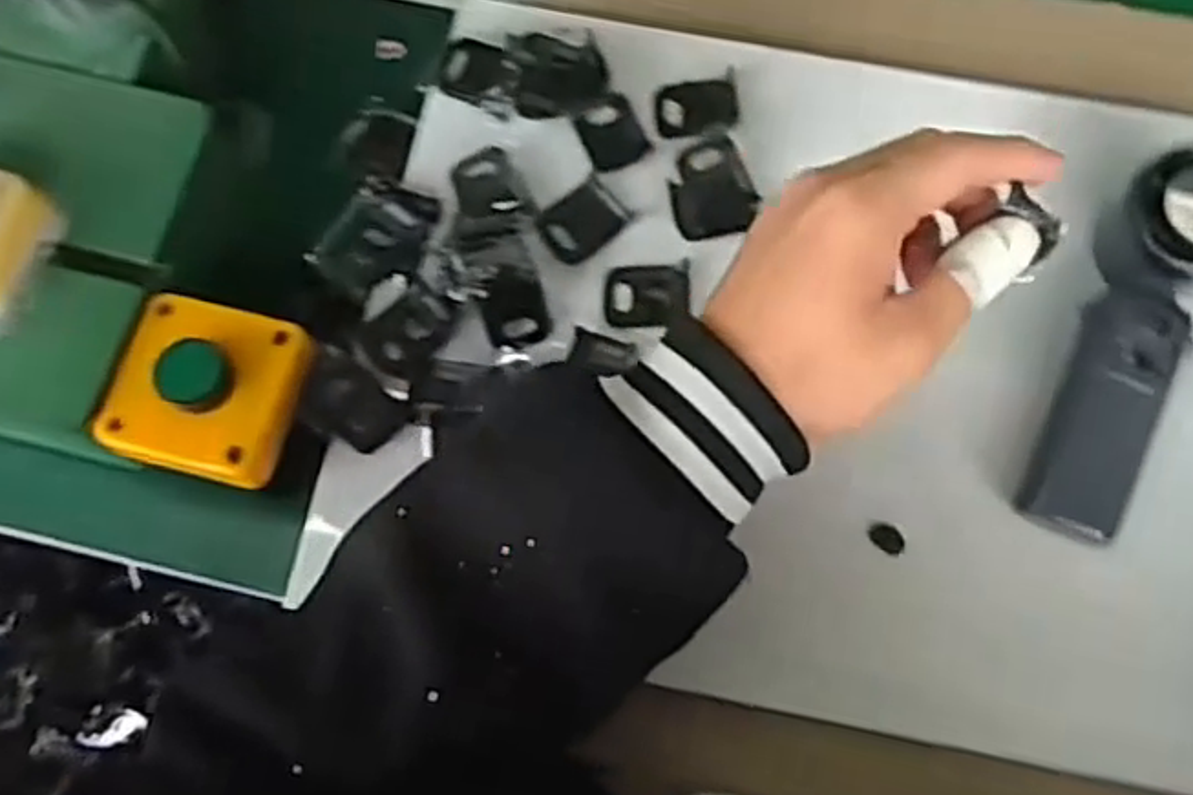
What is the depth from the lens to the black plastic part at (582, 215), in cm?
49.3
